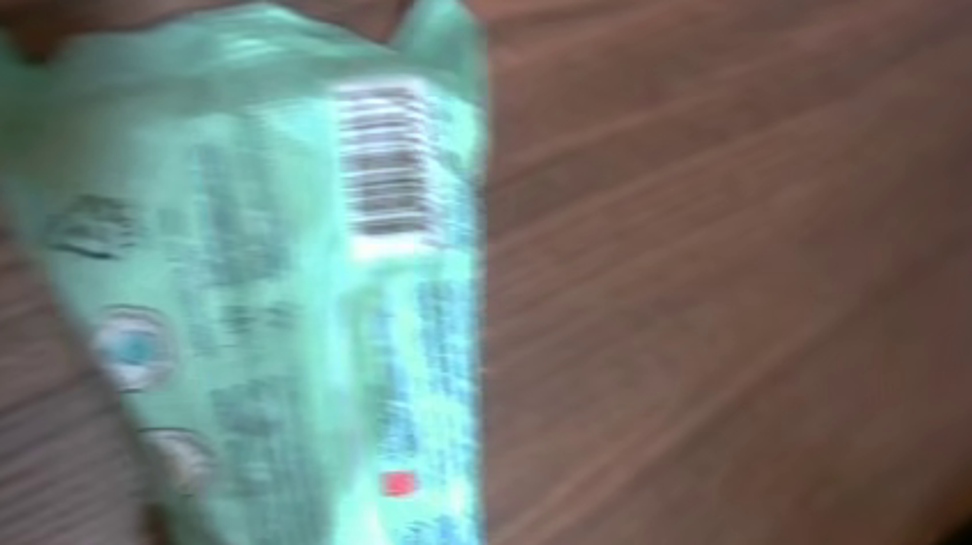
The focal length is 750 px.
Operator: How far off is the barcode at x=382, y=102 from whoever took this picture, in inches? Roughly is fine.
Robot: approximately 5 inches
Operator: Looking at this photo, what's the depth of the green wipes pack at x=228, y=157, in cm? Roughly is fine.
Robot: approximately 11 centimetres
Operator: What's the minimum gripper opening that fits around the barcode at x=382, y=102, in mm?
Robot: approximately 15 millimetres
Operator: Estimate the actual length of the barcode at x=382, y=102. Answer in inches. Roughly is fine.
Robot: approximately 1 inch
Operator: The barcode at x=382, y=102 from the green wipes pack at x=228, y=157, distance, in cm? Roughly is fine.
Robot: approximately 3 centimetres
